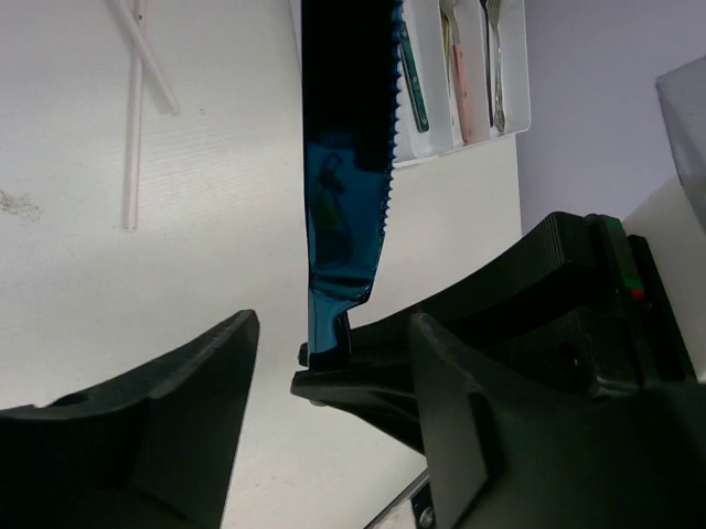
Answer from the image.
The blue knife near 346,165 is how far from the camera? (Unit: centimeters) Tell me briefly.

The blue knife near 346,165 has a depth from the camera of 10.3 centimeters.

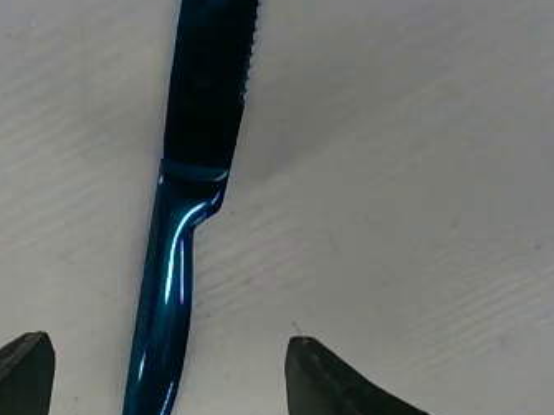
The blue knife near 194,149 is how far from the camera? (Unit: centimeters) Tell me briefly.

The blue knife near 194,149 has a depth from the camera of 17.9 centimeters.

